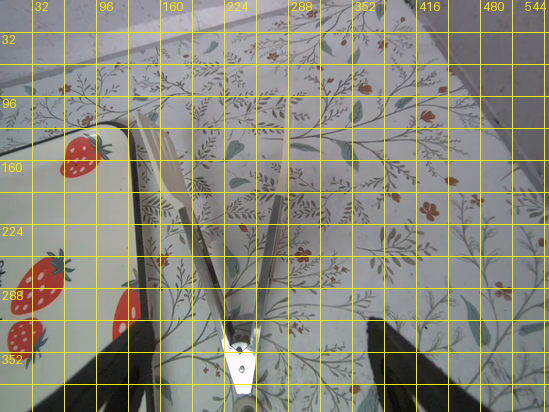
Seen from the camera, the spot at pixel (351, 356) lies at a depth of 8 in.
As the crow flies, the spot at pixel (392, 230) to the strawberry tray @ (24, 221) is 15 in.
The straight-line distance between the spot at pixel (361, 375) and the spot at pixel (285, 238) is 5 in.
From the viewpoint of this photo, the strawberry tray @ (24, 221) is 9 in away.
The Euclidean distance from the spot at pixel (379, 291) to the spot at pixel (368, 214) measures 3 in.
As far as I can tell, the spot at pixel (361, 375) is 7 in from the camera.
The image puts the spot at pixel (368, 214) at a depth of 9 in.
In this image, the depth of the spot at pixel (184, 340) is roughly 8 in.
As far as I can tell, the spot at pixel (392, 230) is 9 in from the camera.
